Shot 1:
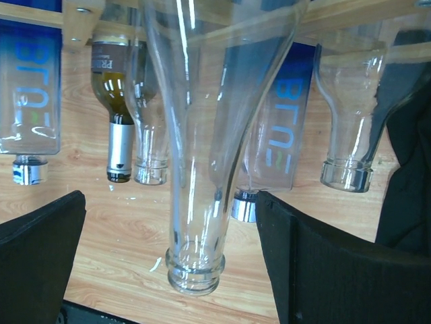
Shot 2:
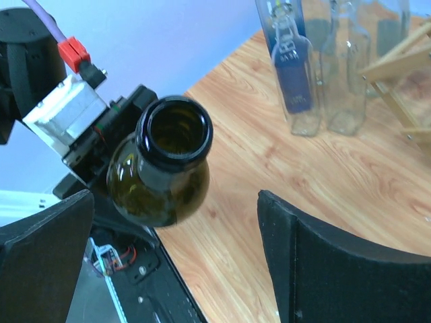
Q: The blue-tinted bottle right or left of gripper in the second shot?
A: Right
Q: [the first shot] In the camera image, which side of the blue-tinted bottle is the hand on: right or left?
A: Right
